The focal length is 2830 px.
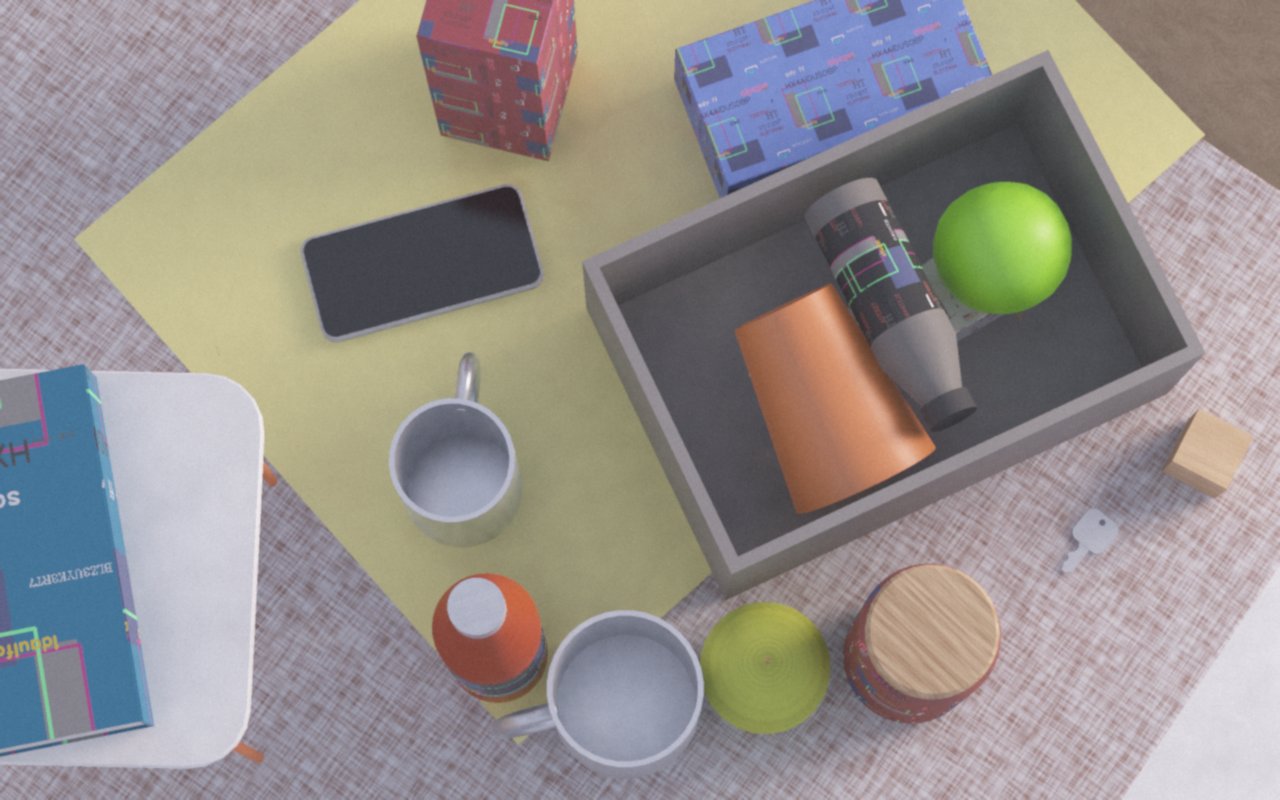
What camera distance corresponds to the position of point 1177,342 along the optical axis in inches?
64.37

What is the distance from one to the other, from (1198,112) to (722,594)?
0.88 m

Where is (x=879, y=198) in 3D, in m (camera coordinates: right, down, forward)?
(0.139, -0.117, 1.646)

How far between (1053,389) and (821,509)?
0.16 meters

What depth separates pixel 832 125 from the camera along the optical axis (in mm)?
1704

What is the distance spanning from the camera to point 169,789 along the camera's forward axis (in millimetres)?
1690

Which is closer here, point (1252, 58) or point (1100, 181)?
point (1100, 181)

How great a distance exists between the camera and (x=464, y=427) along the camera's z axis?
5.588ft

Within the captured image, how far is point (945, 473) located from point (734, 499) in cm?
16.5

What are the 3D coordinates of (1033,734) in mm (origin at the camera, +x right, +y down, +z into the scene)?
(236, 200, 1696)

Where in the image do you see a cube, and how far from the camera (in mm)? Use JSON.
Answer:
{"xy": [1207, 453], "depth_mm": 1692}

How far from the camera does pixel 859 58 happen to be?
1712mm

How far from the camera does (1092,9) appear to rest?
2.35 m

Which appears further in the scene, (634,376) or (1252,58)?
(1252,58)

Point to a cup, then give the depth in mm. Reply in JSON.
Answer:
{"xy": [827, 401], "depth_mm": 1619}

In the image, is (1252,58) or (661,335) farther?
(1252,58)

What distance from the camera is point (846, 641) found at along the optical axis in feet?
5.51

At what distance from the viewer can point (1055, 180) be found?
1.74 metres

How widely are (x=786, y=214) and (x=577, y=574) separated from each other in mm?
252
